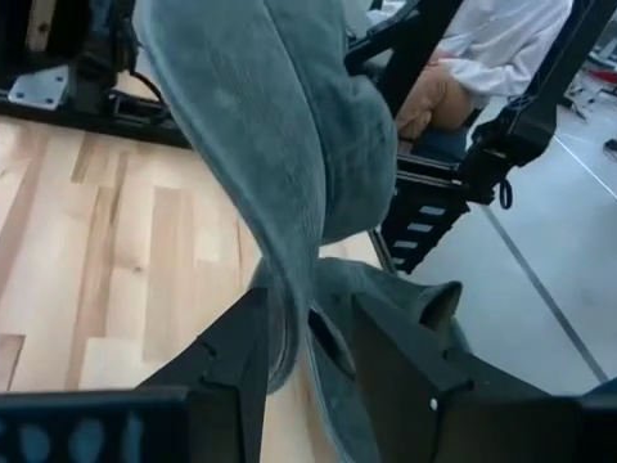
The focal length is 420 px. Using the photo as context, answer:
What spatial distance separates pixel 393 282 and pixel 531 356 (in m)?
1.620

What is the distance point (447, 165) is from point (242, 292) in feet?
1.483

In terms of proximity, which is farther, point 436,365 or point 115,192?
point 115,192

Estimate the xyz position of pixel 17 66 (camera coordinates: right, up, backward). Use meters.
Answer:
(-0.135, 0.077, -0.182)

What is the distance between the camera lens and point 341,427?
328 millimetres

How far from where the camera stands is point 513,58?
1428 mm

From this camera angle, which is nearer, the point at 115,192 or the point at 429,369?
the point at 429,369

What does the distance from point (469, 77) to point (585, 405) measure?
1685 millimetres

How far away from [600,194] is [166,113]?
3810 millimetres

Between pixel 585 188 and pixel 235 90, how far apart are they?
12.957ft

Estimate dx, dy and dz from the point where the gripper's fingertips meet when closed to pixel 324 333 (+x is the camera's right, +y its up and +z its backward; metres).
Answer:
(0.012, -0.072, -0.267)

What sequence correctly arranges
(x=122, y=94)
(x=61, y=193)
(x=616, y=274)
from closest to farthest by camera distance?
(x=61, y=193), (x=122, y=94), (x=616, y=274)

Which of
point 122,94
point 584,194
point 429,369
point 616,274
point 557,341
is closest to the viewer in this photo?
point 429,369

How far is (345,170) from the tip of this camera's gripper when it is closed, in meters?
0.053

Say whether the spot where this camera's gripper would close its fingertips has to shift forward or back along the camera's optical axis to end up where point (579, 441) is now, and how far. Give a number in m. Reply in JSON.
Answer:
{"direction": "back", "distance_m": 0.070}

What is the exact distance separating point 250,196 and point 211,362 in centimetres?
5.0

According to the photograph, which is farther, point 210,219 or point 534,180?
point 534,180

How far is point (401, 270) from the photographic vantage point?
80.0 centimetres

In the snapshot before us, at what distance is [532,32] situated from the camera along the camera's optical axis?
136.2cm

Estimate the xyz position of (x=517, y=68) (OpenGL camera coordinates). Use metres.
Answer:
(0.683, 0.535, -1.418)

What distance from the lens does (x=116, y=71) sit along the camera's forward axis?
46.7 cm

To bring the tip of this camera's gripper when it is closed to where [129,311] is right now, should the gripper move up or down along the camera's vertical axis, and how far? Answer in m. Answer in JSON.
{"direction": "down", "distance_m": 0.049}

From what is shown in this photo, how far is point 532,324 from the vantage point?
1.941m

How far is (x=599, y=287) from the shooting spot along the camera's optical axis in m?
2.405

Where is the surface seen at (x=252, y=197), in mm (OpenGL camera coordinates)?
(-15, 9, -106)

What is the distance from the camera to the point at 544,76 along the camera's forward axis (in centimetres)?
60.3

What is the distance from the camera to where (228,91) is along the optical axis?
106 millimetres
